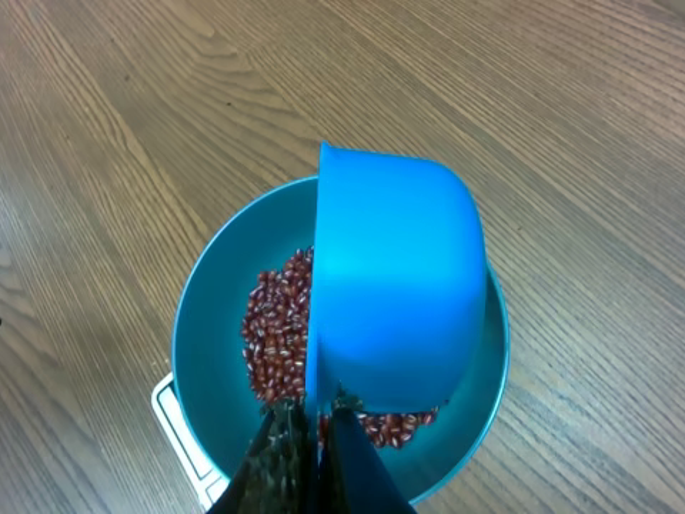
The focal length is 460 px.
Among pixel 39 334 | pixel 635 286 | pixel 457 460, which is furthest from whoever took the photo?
pixel 39 334

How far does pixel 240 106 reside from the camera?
1.335 feet

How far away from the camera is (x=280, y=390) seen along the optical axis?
0.903ft

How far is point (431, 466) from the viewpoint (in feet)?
0.716

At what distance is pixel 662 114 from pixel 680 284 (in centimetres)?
12.2

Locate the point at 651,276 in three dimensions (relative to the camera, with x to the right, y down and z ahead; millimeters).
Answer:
(195, 12, 298)

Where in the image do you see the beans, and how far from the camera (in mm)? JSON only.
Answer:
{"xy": [278, 329], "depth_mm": 282}

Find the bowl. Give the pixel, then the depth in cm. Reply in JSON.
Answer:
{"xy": [197, 306], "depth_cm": 25.5}

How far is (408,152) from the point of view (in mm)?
360

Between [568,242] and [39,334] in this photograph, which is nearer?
[568,242]

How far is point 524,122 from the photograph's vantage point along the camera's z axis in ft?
1.139

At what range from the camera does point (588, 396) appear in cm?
28.5

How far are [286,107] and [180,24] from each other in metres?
0.165

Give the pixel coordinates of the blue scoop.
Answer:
[393,271]

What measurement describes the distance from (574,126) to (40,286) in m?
0.453

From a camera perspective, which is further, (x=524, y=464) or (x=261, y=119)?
(x=261, y=119)

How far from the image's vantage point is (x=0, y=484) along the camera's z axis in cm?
34.7

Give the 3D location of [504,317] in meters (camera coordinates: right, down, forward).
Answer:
(0.071, 0.027, 0.207)

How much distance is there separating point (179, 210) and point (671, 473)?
0.381 meters

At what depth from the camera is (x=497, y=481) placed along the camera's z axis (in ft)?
0.921
